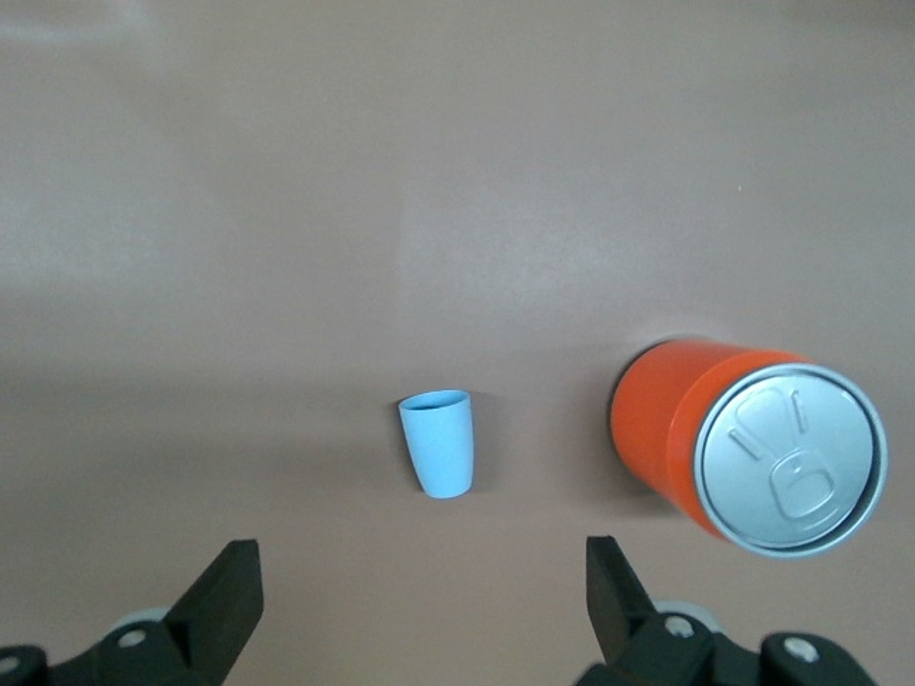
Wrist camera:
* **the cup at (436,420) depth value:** 57.9 centimeters
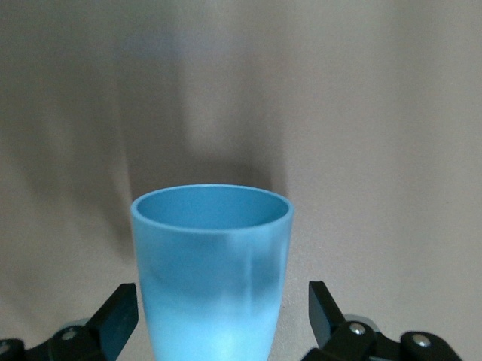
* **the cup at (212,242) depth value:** 11.9 centimeters
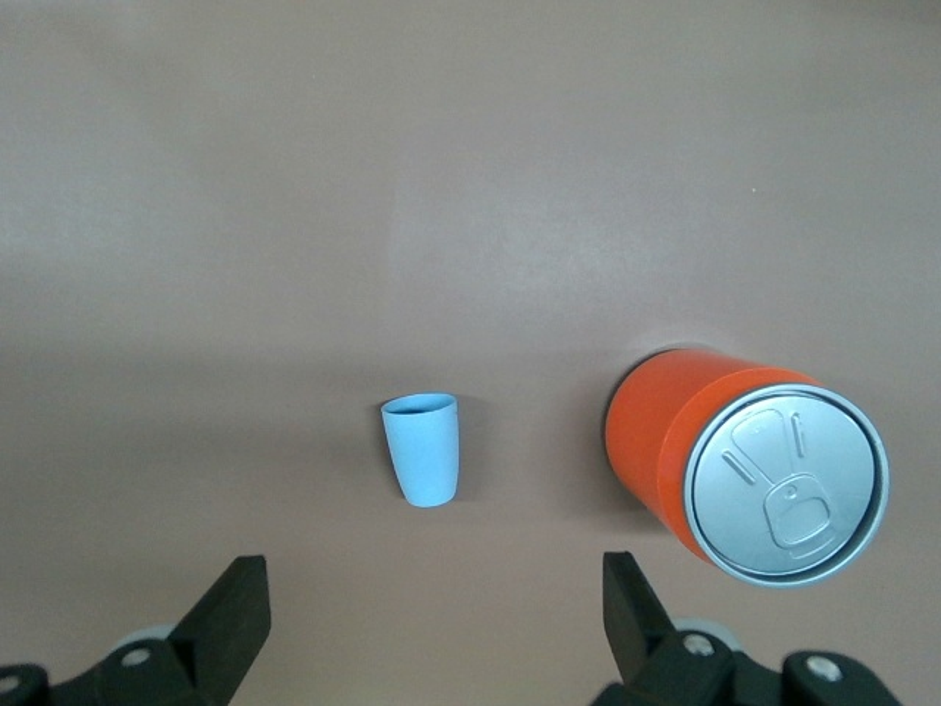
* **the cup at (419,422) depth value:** 56.2 centimeters
